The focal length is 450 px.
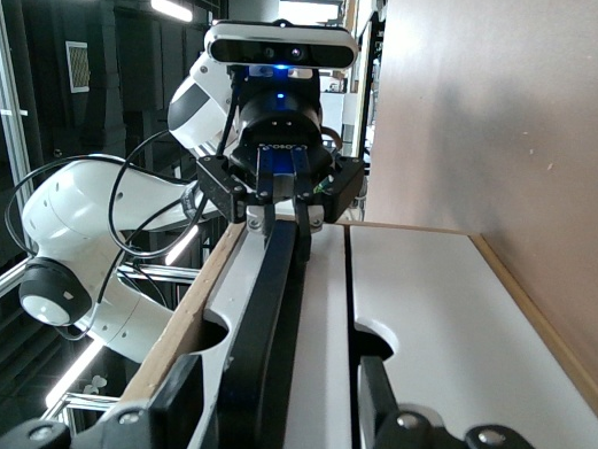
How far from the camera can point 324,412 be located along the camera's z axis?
0.172 m

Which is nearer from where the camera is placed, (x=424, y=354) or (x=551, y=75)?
(x=424, y=354)

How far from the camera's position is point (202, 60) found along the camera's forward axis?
0.400 metres

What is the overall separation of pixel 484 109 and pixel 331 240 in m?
0.188

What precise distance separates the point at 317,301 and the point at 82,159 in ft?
1.586

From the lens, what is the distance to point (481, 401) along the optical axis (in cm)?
18.2

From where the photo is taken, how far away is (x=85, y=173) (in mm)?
602

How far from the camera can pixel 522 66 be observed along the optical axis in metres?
0.311

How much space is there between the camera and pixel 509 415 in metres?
0.175

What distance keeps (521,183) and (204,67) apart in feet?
0.921

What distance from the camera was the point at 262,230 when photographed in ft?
0.988

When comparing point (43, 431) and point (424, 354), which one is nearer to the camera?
point (43, 431)

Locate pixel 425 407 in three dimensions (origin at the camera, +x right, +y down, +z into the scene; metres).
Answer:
(0.049, 0.070, 0.170)

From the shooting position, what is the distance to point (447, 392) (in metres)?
0.186

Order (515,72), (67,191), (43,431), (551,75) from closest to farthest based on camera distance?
1. (43,431)
2. (551,75)
3. (515,72)
4. (67,191)

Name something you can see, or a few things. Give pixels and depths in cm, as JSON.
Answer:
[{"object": "bar", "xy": [270, 294], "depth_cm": 19.4}]

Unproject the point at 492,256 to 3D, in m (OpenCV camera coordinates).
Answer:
(0.144, 0.024, 0.326)

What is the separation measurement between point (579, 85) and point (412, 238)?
0.502ft
